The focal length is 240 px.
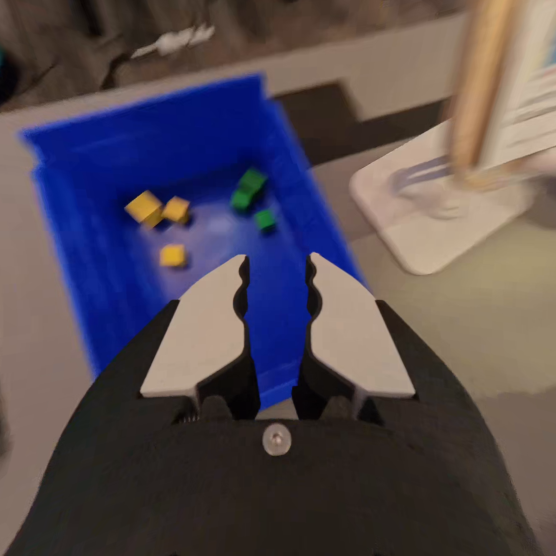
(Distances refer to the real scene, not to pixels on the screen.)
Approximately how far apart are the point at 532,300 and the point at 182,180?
1.608 ft

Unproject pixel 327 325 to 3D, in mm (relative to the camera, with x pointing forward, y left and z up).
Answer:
(81, -17, -16)

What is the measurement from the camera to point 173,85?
323 mm

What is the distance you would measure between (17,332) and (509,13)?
44.8 cm

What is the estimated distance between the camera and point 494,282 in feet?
1.052

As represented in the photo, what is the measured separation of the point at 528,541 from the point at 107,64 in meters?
1.712

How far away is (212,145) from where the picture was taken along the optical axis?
0.270 m

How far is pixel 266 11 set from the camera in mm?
1260

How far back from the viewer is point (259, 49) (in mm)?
1214

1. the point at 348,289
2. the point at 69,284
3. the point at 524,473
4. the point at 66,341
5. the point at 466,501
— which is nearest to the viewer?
the point at 466,501

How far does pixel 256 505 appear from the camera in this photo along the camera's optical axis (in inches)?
1.61

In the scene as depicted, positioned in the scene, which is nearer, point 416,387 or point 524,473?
point 416,387

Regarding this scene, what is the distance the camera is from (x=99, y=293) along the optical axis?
0.654ft

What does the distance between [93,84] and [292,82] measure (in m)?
1.288

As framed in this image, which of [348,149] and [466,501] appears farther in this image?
[348,149]

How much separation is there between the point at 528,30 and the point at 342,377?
0.571 feet

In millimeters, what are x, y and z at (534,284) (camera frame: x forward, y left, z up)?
(326, -350, -9)

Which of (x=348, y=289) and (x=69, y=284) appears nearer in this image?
(x=348, y=289)

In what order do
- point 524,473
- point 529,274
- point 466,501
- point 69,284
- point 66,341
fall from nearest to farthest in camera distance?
point 466,501 < point 69,284 < point 66,341 < point 524,473 < point 529,274

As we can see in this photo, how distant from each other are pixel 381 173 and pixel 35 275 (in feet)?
1.459

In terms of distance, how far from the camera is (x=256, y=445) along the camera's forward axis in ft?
0.159

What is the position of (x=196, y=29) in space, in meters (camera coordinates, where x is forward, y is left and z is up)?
(1.167, 0.407, 1.232)

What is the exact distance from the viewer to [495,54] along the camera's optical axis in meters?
0.110
